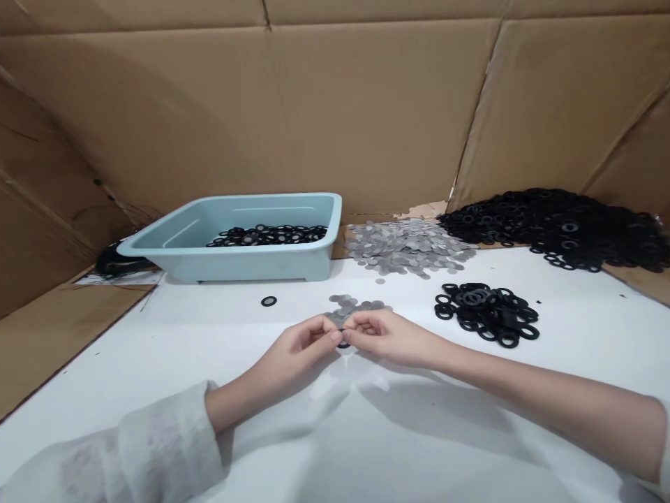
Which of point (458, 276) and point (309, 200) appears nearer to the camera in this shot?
point (458, 276)

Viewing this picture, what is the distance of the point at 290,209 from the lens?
508 mm

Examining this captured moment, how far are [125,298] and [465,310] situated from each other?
0.541 meters

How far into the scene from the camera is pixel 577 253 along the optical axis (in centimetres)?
38.5

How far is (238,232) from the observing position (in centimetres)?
53.9

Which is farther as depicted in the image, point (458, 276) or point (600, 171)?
point (600, 171)

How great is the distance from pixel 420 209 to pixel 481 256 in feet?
0.831

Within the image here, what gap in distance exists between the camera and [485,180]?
49.0 centimetres

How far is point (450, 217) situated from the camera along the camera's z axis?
51.5 centimetres

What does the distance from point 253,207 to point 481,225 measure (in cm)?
52.0

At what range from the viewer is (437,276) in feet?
1.260

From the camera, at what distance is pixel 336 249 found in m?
0.485

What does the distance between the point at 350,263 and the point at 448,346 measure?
26.8 cm

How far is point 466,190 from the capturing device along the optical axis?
512 mm

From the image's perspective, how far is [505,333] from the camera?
0.868 ft

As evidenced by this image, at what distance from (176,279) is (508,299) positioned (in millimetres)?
548

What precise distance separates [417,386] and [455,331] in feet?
0.334

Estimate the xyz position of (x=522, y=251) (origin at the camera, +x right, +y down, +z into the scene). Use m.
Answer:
(0.379, 0.000, 0.421)

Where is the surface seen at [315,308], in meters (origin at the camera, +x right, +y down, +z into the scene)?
(-0.029, 0.114, 0.347)

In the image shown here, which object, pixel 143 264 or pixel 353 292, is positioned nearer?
pixel 353 292

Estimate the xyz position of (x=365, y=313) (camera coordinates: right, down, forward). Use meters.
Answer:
(0.034, 0.091, 0.248)
